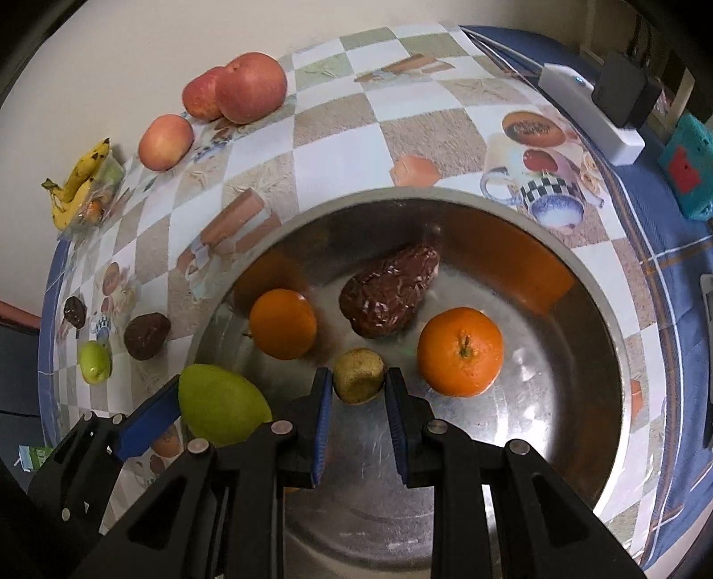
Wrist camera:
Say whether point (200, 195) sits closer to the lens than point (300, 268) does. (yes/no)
No.
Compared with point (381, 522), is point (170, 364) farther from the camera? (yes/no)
Yes.
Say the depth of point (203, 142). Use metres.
0.244
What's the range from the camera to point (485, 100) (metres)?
0.151
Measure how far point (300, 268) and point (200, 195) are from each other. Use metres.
0.146
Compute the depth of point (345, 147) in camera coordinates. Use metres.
0.170
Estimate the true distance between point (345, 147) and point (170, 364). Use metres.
0.210
